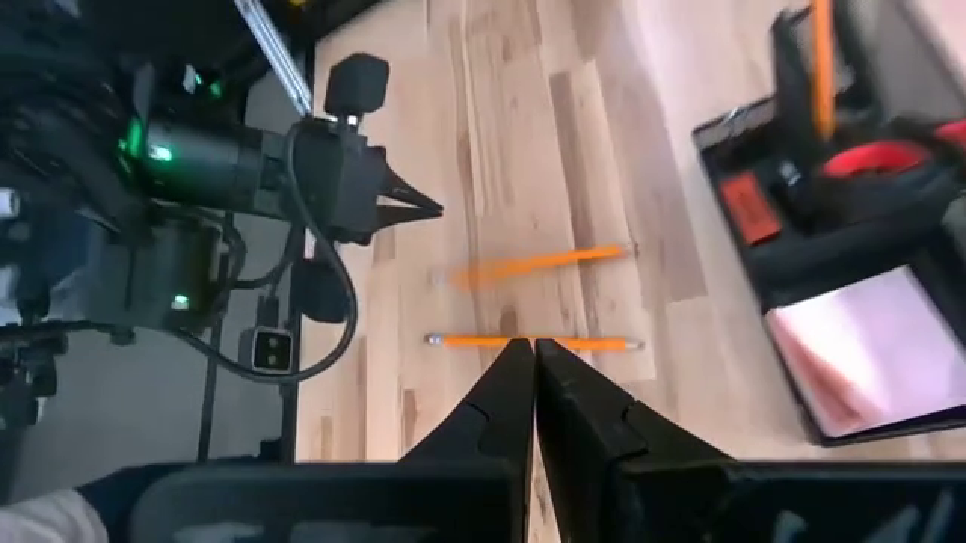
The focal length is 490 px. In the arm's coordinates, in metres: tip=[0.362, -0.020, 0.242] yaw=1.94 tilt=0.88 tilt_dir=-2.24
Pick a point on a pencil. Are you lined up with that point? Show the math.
Pencil: pixel (595, 344)
Going straight down, the gripper lands at: (713, 423)
Offset right in the picture ≈ -0.071 m
Offset up in the picture ≈ 0.058 m
Picture right, in the arm's axes = (cos(yaw), sin(yaw)) = (cos(1.94), sin(1.94)) = (-0.361, 0.933)
Picture up, in the arm's axes = (-sin(yaw), cos(yaw)) = (-0.933, -0.361)
Move = offset right × picture right + offset up × picture up = -0.071 × (-0.361, 0.933) + 0.058 × (-0.933, -0.361) = (-0.028, -0.087) m
Goal = tip + move = (0.362, -0.020) + (-0.028, -0.087) = (0.334, -0.107) m
Length of the move = √((-0.028)² + (-0.087)²) = 0.091 m
Lined up (within 0.02 m)? 0.091 ≥ 0.02, so no
